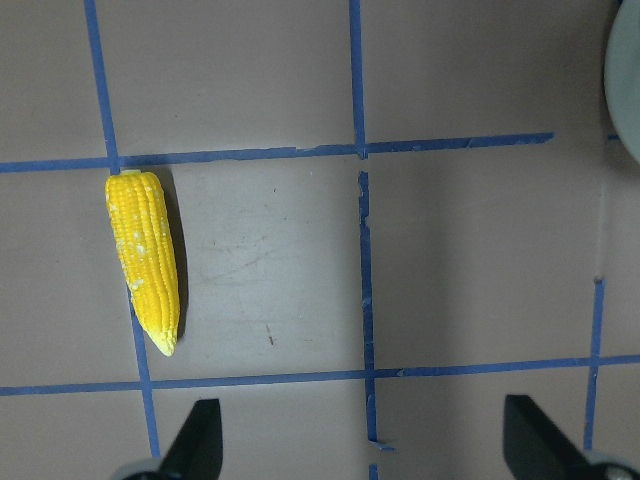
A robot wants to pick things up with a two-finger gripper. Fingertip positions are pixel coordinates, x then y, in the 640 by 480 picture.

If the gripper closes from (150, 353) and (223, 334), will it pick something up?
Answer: No

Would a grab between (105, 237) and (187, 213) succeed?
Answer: Yes

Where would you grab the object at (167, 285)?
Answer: [[109, 257], [194, 252]]

